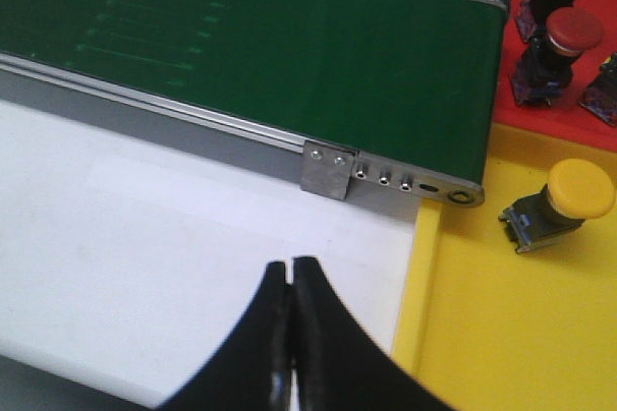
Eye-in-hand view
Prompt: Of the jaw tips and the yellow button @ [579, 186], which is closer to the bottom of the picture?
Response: The jaw tips are nearer the bottom of the picture than the yellow button @ [579, 186].

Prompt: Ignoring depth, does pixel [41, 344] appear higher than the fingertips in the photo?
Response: No.

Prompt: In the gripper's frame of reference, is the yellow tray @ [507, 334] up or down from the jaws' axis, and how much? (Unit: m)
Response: Move 0.148 m down.

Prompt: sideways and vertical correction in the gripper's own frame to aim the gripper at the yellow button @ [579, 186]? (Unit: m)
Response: Move 0.165 m right and 0.045 m down.

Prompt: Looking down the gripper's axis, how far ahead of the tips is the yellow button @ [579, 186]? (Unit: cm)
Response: Close to 17.3 cm.

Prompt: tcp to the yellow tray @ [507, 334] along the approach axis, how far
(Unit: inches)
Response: About 6.7 in, forward only.

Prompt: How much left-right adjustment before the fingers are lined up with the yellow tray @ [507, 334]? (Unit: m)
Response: Close to 0.138 m right.

